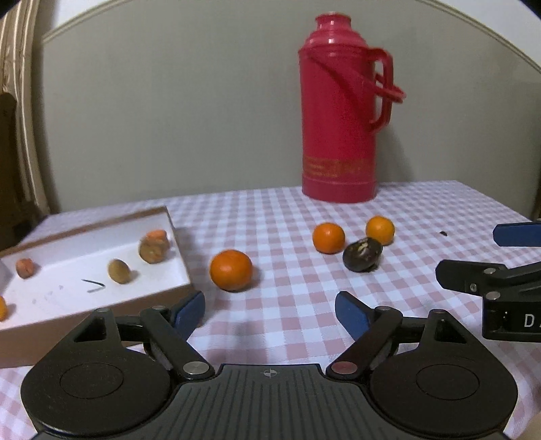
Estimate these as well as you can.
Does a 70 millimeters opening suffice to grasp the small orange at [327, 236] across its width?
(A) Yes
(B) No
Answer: A
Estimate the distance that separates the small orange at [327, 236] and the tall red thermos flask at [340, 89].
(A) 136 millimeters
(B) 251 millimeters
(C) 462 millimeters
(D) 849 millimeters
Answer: B
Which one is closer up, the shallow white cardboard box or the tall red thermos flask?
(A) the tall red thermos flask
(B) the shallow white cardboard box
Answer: B
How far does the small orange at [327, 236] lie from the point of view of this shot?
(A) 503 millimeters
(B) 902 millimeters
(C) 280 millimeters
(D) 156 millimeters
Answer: C
